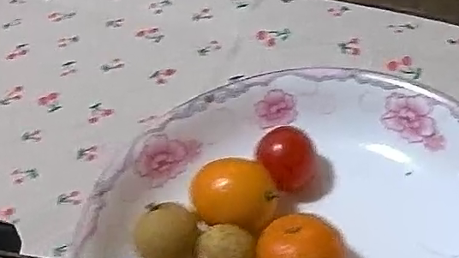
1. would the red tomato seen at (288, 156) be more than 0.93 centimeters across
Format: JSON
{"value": true}
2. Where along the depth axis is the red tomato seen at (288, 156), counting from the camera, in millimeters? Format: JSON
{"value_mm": 272}
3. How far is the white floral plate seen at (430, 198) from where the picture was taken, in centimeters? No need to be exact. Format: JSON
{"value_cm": 27}
